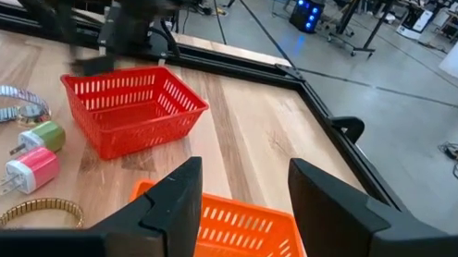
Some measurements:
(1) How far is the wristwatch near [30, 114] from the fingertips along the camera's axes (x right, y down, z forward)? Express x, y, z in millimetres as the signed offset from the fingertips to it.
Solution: (-234, -25, 246)
